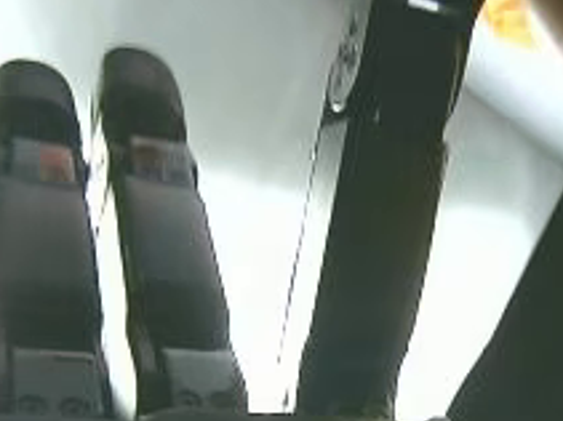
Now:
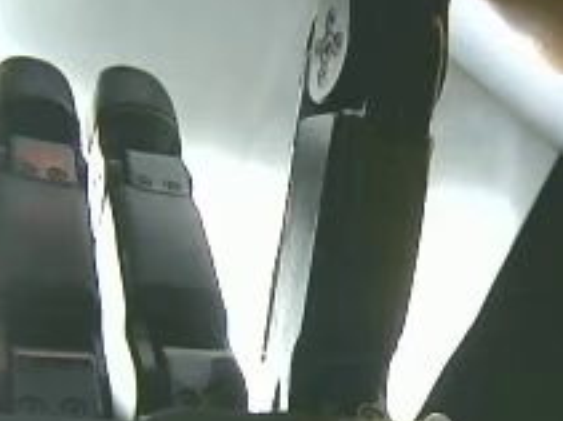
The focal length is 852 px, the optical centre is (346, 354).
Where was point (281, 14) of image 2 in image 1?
[300, 47]
